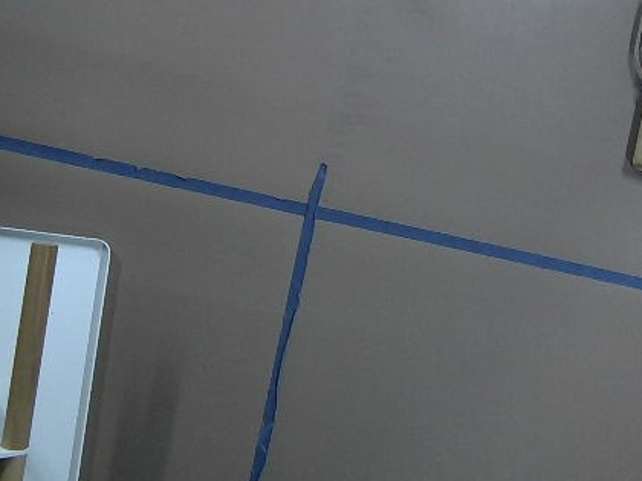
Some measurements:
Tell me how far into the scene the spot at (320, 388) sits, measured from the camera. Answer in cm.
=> 54.8 cm
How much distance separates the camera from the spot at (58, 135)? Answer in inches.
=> 19.9 in
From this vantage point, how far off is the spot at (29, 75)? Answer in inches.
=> 19.7 in
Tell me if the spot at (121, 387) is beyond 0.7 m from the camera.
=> No
